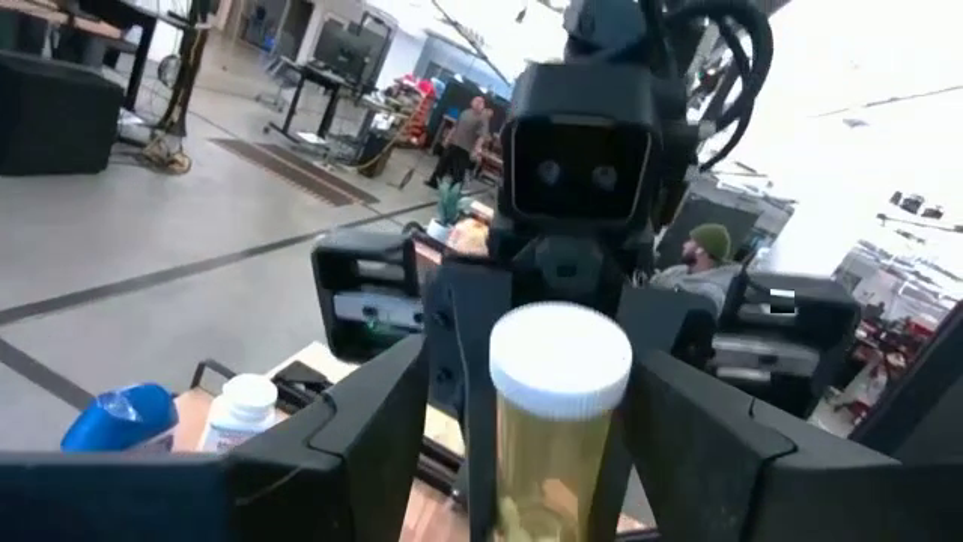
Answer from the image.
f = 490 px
**If the white-lidded jar at [243, 407] and the white cap at [543, 371] were slid sideways until both sat on one line of sight from the camera, which would be hidden behind the other, the white-lidded jar at [243, 407] or the white cap at [543, 371]?**
The white-lidded jar.

**With fake shallow focus locked on the nearest part of the scene, which of the white-lidded jar at [243, 407] or the white cap at [543, 371] would look crisper?**
The white cap.

**Suppose the white-lidded jar at [243, 407] is to be moved into the white cap at [543, 371]'s column of the photo. Is the needed shift toward the right?**
Yes.

**If the white-lidded jar at [243, 407] started tipping sideways toward the white cap at [543, 371], which side of the white-lidded jar at [243, 407], right or left as the camera sees it, would need a brace?**
Right.

